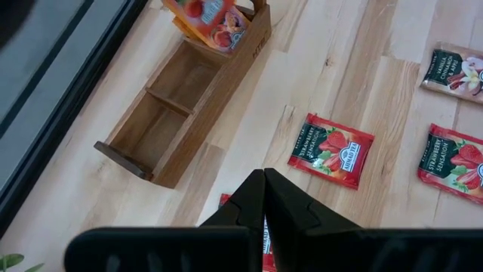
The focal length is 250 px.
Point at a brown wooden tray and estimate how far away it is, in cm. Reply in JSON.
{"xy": [153, 143], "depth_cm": 30.5}
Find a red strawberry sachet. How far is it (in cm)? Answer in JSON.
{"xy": [329, 154], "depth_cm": 26.6}
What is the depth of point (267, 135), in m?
0.289
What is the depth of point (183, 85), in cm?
32.0
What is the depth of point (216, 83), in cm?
26.9
